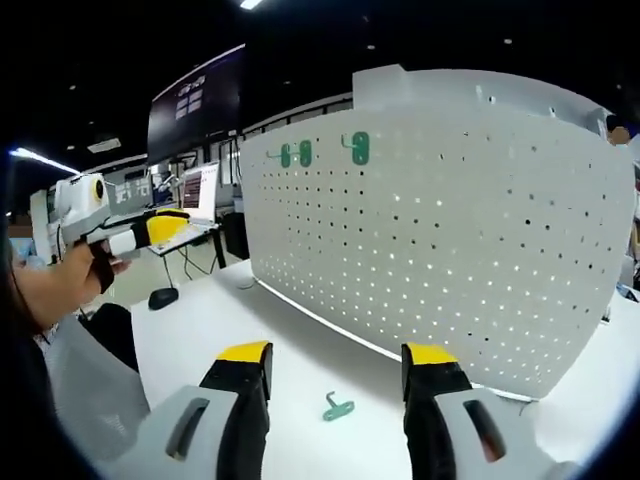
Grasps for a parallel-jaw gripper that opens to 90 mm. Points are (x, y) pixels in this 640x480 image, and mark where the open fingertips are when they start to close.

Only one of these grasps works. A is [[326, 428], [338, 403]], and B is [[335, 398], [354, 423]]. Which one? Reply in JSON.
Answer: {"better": "B", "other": "slips"}

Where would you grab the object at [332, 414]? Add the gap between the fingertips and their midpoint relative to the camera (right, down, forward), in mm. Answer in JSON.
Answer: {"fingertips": [[333, 404], [345, 422]], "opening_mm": 33, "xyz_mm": [9, 218, 212]}

